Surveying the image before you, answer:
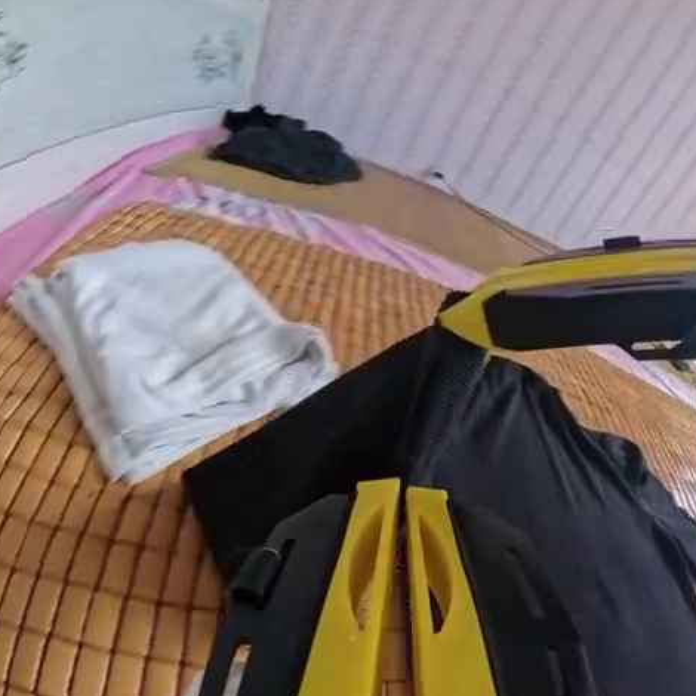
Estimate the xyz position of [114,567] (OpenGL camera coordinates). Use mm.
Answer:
(-218, -177, -311)

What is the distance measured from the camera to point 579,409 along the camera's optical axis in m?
0.84

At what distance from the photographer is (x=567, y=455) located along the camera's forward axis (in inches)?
24.25

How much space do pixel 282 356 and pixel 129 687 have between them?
41.3cm

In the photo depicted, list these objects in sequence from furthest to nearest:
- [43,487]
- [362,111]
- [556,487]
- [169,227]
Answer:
[362,111], [169,227], [556,487], [43,487]

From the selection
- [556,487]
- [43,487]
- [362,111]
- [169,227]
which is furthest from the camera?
[362,111]

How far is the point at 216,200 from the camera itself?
3.524 feet

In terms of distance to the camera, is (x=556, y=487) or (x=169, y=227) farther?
(x=169, y=227)

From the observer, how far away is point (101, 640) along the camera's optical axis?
0.26 m

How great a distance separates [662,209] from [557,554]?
244.2cm

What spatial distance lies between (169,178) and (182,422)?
3.188 ft

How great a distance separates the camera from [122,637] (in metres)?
0.27

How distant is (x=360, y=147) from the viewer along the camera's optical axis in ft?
6.47

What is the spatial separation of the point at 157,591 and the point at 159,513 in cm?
8.0

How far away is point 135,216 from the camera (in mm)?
889

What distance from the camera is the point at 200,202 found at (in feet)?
3.42

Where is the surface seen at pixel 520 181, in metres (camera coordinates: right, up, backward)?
(0.837, 0.907, -2.027)

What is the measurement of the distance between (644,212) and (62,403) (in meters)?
2.69

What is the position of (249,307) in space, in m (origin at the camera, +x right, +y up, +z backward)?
(-0.146, 0.064, -0.634)

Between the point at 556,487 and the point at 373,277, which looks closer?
the point at 556,487

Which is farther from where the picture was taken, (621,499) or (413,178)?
(413,178)

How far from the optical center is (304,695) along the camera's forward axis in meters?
0.05

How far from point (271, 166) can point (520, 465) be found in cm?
127.0
